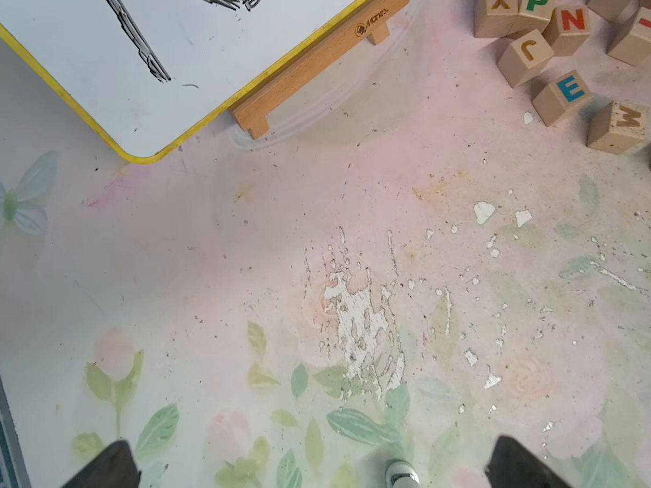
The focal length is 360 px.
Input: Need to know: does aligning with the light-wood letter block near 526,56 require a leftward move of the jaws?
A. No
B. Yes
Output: A
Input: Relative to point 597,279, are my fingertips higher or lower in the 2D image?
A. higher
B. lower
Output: B
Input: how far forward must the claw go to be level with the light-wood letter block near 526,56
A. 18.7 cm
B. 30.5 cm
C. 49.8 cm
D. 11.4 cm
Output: B
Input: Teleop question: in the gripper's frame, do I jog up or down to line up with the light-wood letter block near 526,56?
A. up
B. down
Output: A
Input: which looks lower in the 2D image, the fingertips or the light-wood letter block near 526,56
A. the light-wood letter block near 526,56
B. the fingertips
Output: B
